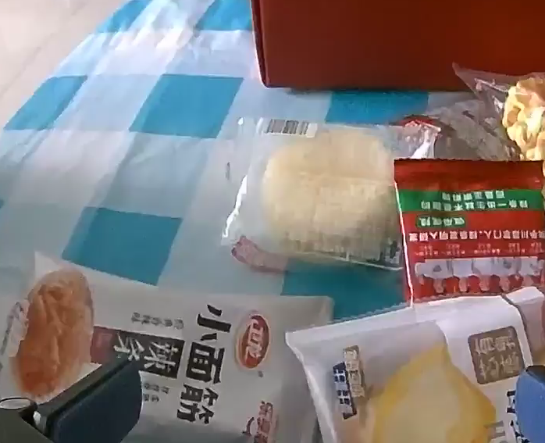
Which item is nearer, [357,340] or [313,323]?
[357,340]

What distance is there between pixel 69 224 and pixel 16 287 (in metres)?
0.043

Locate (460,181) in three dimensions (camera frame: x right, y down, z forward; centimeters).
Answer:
(7.4, -1.6, 22.4)

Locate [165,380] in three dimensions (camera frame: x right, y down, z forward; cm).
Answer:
(-4.0, 5.8, 20.8)

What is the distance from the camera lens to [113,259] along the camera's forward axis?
27.2 cm

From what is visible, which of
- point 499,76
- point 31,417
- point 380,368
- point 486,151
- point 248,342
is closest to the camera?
point 31,417

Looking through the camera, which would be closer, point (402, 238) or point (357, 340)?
point (357, 340)

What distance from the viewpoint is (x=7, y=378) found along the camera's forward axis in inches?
8.42

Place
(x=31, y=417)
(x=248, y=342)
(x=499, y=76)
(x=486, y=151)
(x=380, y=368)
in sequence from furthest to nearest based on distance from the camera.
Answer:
(x=499, y=76) > (x=486, y=151) > (x=248, y=342) > (x=380, y=368) > (x=31, y=417)

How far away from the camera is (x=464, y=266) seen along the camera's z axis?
0.688 ft

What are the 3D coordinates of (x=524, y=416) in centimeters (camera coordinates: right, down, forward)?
(5.9, 4.6, 12.3)

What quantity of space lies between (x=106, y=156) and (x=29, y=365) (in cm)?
13.9

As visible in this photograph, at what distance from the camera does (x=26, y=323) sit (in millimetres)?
223

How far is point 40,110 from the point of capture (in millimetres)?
361

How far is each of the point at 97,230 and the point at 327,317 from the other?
0.413 ft

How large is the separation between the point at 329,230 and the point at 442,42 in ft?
0.473

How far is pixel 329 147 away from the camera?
0.794 feet

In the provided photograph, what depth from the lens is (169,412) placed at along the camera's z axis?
0.202m

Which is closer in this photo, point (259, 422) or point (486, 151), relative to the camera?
point (259, 422)

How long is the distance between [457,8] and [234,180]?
0.147 metres

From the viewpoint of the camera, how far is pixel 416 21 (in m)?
0.293

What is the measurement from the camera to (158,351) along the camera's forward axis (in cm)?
21.2

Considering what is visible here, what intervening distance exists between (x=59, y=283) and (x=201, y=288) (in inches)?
2.47
